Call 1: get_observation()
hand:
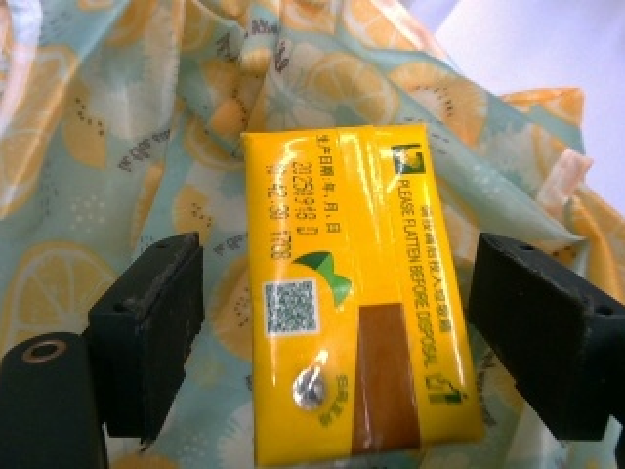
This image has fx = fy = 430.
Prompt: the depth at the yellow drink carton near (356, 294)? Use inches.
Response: 3.1 inches.

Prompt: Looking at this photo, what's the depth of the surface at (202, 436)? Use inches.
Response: 6.5 inches.

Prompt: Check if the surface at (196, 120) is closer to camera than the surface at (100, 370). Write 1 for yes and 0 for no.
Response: 0

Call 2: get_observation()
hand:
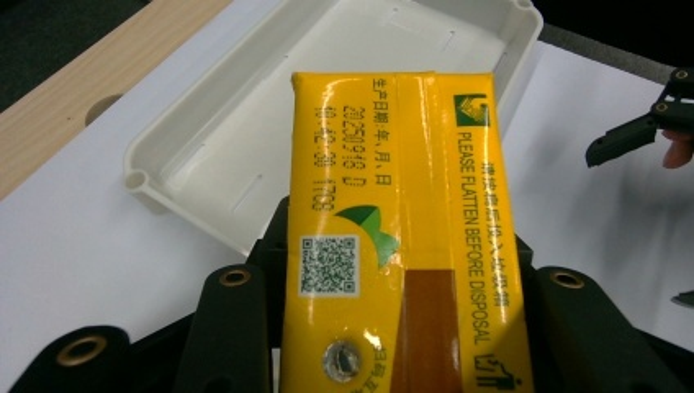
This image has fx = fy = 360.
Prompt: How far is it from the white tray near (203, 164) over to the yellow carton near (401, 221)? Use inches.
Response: 9.4 inches.

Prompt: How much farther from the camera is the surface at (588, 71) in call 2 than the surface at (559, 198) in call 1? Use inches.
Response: 8.4 inches.

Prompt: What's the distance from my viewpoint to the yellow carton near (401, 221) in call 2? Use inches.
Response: 2.9 inches.

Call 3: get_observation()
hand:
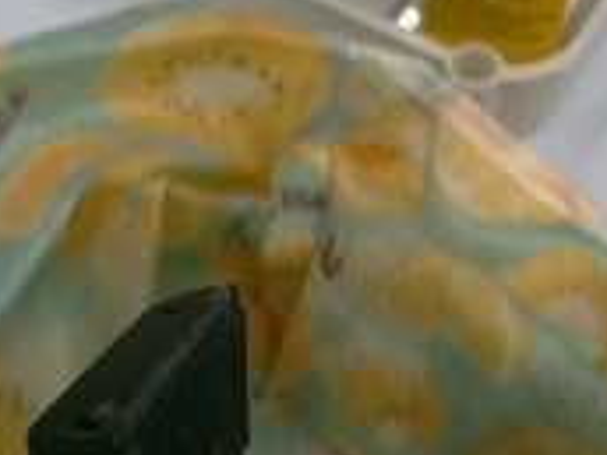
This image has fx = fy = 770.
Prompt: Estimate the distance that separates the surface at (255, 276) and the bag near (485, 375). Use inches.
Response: 2.4 inches.

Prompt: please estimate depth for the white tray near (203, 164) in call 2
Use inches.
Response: 10.9 inches.

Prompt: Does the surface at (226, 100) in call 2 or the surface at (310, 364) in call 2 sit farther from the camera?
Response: The surface at (226, 100) in call 2.

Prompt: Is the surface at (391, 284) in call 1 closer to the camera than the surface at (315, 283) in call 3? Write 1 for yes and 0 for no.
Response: 1

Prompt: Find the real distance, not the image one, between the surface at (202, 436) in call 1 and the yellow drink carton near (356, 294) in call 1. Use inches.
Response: 4.9 inches.

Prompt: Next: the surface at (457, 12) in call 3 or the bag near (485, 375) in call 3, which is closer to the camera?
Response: The bag near (485, 375) in call 3.

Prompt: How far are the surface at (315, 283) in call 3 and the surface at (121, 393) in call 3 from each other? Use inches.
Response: 3.5 inches.

